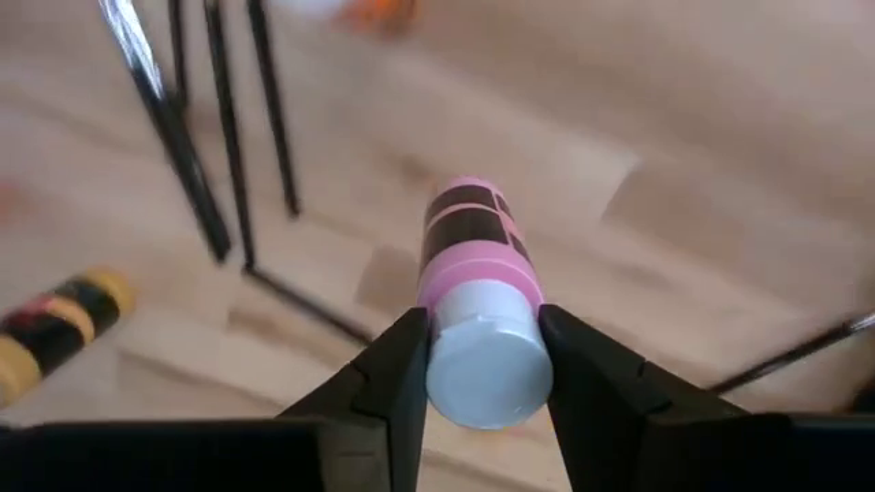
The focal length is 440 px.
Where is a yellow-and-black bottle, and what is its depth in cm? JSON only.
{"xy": [56, 328], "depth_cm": 20.7}
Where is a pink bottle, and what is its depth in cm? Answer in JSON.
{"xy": [470, 267], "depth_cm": 10.4}
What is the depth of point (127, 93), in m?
0.209
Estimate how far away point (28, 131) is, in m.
0.217
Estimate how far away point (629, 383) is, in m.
0.066
